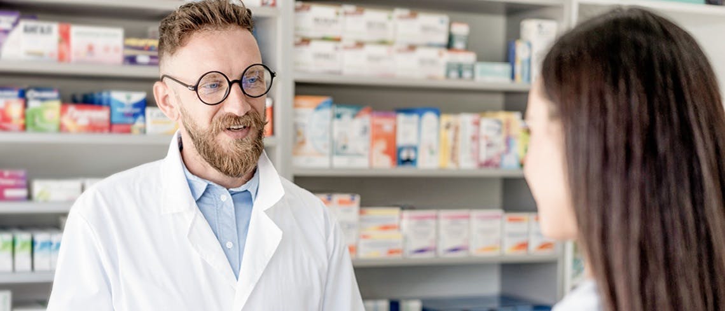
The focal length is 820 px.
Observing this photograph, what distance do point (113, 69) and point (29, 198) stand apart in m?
0.58

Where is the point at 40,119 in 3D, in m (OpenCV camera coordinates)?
(-1.14, -0.13, 2.90)

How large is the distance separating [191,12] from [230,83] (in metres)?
0.19

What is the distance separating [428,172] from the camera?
3.38 metres

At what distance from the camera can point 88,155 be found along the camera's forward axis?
3.28m

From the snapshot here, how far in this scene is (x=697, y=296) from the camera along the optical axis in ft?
2.75

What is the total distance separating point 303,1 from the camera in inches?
132

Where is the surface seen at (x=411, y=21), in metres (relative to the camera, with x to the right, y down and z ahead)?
(0.20, -0.55, 3.34)

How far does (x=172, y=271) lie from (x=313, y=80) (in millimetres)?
1492

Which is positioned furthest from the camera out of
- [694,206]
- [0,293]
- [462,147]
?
[462,147]

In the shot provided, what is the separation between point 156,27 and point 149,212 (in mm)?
1389

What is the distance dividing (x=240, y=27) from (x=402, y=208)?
162 centimetres

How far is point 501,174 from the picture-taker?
3.50 meters

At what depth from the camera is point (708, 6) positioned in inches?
146

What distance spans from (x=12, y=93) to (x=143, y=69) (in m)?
0.45

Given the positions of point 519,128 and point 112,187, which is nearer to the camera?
point 112,187

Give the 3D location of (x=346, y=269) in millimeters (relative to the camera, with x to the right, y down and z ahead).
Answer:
(-39, 286, 2057)

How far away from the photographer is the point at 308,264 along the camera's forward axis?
1.96 metres

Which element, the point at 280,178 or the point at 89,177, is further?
the point at 89,177

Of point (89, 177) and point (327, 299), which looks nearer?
point (327, 299)

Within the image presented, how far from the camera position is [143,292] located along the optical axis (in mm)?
1774

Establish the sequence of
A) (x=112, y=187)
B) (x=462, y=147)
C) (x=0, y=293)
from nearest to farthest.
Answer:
(x=112, y=187) < (x=0, y=293) < (x=462, y=147)

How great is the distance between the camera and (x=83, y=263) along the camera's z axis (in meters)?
1.78
